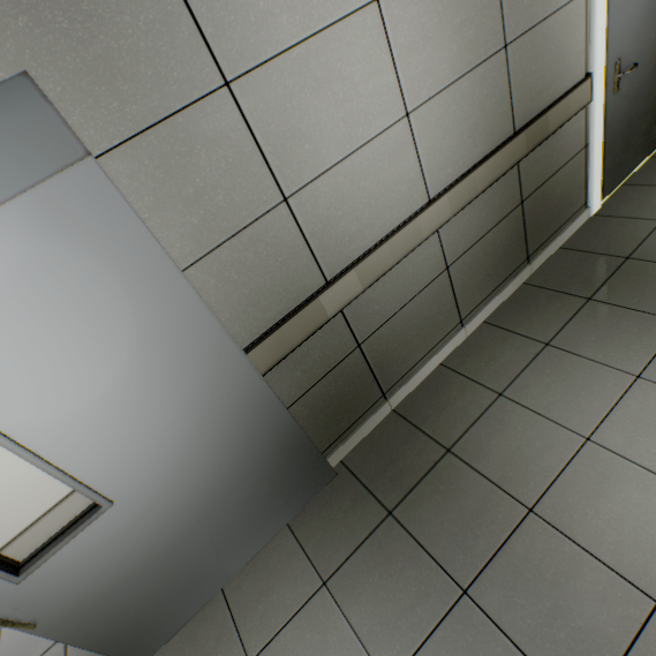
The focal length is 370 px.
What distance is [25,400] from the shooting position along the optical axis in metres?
1.29

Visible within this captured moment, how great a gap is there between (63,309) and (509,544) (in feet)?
7.05

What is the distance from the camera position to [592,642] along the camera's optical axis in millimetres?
1460

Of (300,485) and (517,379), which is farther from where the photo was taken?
(517,379)

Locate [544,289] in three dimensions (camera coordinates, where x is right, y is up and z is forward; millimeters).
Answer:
(1646, 291, 2858)

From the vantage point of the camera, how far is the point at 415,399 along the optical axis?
2.59 m

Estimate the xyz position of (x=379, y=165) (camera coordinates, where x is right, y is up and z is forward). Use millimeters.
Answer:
(263, 837, 1898)

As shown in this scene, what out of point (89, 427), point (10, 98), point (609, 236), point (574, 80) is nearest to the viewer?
point (10, 98)

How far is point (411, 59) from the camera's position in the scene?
1.80m

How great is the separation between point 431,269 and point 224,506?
1850mm

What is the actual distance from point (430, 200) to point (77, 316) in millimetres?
1875

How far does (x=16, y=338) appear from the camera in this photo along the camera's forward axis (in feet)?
3.98

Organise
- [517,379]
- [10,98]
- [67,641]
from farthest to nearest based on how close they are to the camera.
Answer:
[517,379] > [67,641] > [10,98]

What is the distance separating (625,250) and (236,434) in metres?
3.07

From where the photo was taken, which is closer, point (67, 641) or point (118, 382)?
point (118, 382)

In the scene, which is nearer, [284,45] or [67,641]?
[284,45]

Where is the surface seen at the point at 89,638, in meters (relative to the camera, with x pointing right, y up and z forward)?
(-1.15, -1.50, 1.76)

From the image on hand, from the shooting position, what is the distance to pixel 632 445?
6.19 ft

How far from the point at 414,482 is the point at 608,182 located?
308 cm

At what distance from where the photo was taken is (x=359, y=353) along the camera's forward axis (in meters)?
2.27

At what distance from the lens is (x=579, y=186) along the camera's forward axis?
3.04 m

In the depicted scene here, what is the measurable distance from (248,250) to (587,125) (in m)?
2.84

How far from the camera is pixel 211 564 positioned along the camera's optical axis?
6.72 feet
